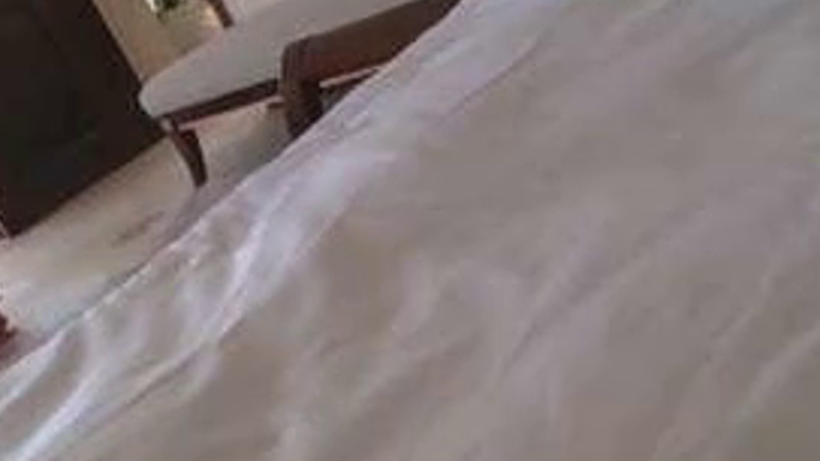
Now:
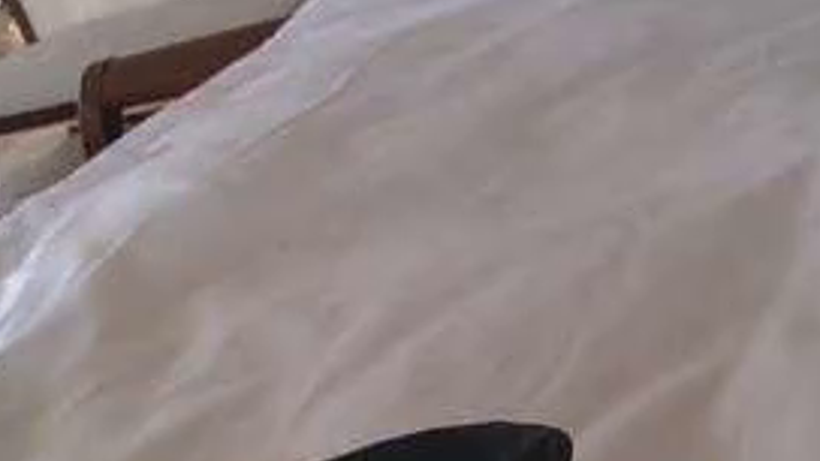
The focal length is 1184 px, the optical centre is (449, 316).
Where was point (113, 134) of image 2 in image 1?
[312, 108]
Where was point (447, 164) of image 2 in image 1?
[635, 117]
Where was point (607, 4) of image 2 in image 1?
out of view
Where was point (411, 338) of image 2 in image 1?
[610, 284]
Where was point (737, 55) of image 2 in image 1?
out of view
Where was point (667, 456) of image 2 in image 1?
out of view
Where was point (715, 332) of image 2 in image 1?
out of view
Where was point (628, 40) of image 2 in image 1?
out of view
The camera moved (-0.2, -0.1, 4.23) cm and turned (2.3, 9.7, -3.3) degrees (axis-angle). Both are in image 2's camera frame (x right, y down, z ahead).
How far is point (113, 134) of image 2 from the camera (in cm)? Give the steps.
Same point in image 1: (312, 108)
Lens distortion: small
Without the rotation = (312, 108) rotated by (-2.3, -9.7, 3.3) degrees = (116, 137)
Shift in x = 116 − 113 = 3 px, too small to triangulate
Estimated depth ≈ 168.4 cm
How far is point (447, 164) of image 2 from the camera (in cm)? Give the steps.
Same point in image 1: (635, 117)
Lens distortion: small
Without the rotation = (635, 117) rotated by (-2.3, -9.7, 3.3) degrees = (442, 173)
Shift in y = 173 − 164 = 9 px, too small to triangulate
Estimated depth ≈ 62.0 cm
